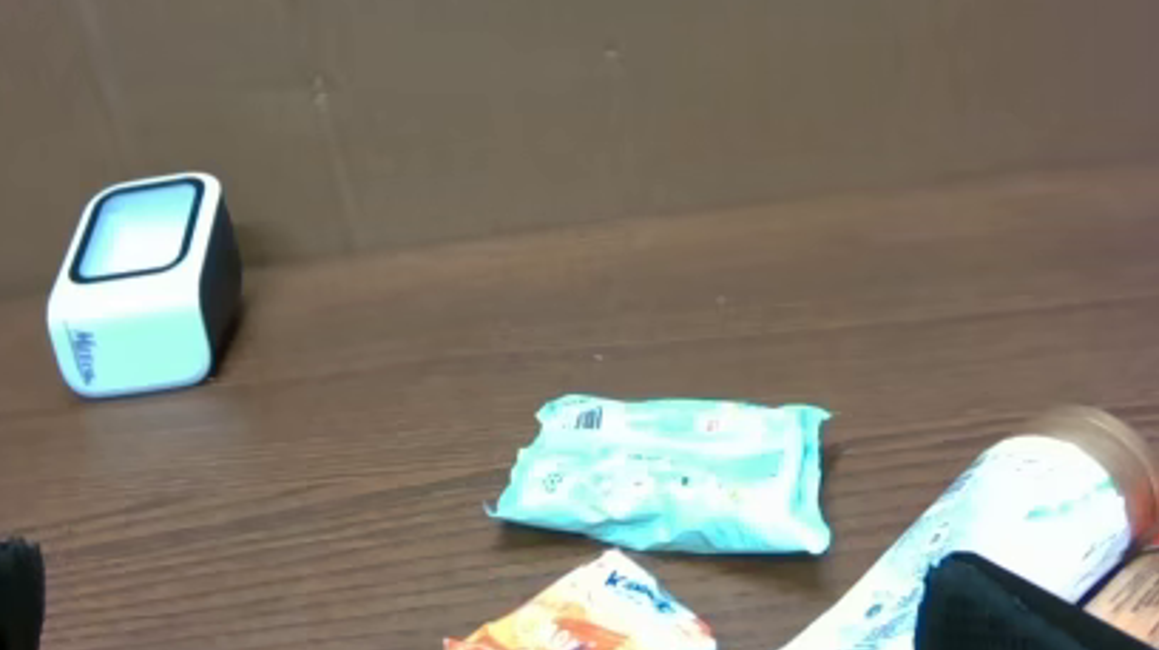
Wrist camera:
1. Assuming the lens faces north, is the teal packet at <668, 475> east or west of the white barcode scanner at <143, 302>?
east
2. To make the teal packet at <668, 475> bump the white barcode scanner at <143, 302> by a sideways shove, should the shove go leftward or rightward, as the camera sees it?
leftward
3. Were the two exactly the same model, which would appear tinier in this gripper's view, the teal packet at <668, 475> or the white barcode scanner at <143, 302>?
the white barcode scanner
